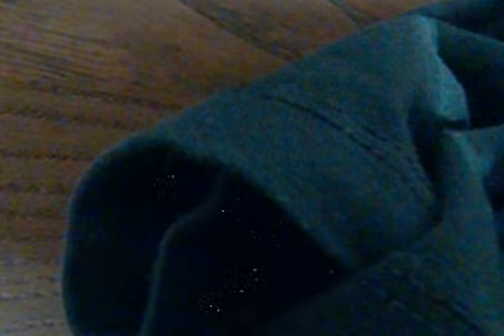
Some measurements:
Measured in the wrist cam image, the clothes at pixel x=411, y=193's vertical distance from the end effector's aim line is 3.5 centimeters up.
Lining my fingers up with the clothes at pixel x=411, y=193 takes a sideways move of 2.7 centimeters right.
